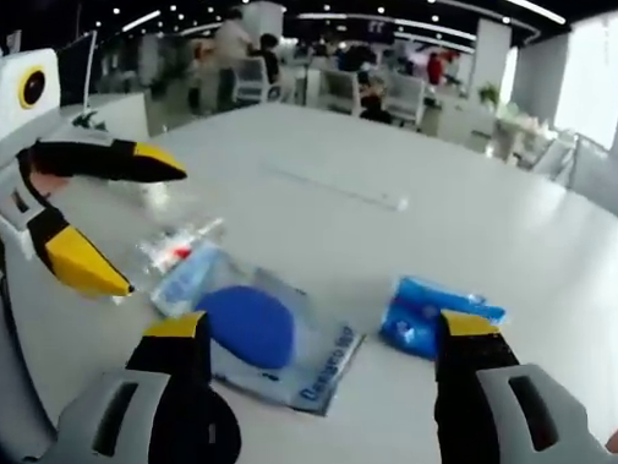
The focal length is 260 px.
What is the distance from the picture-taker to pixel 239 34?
2470 millimetres

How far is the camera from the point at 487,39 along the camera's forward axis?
3.045 meters

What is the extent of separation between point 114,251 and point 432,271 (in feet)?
1.480

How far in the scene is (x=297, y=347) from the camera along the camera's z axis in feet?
0.734

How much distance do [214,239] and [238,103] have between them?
2.926 m

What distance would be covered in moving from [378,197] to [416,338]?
0.294m

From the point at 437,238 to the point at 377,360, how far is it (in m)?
0.237

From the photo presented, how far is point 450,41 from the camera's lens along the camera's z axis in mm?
3424

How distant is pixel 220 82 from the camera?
282.9cm

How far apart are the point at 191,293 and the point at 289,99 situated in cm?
347.7

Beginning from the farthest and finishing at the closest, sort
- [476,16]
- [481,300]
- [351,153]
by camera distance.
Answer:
[476,16] → [351,153] → [481,300]

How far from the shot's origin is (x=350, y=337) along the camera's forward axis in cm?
22.9

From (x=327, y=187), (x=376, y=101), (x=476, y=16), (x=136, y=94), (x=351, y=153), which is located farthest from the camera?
(x=476, y=16)

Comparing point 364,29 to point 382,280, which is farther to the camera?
point 364,29

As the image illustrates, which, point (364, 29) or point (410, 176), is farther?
point (364, 29)

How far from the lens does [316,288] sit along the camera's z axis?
0.297m

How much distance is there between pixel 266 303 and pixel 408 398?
16.9cm

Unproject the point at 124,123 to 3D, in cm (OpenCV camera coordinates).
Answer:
(-145.3, -79.1, 151.2)

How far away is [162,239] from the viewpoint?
0.263m

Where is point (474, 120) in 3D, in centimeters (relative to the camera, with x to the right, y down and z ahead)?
(186.8, -121.0, 230.2)

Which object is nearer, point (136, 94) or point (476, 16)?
point (136, 94)

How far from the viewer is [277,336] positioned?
0.231m

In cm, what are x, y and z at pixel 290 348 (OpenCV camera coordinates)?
(-1.7, 10.7, 22.1)
